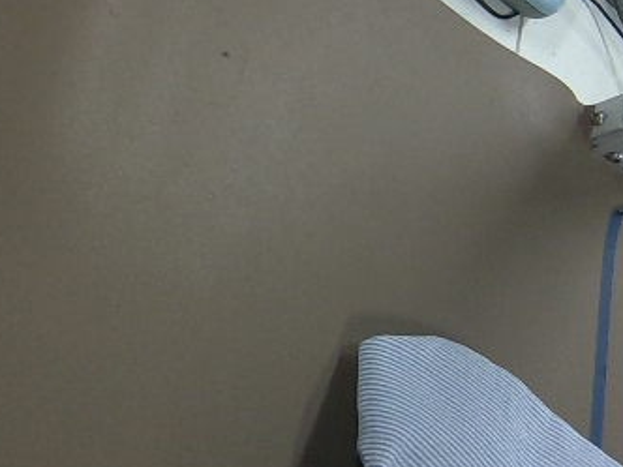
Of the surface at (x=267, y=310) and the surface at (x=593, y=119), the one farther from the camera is the surface at (x=593, y=119).
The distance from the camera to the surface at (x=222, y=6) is 411 mm.
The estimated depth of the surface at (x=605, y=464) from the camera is 499 mm.
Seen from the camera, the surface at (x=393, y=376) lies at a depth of 421 mm.
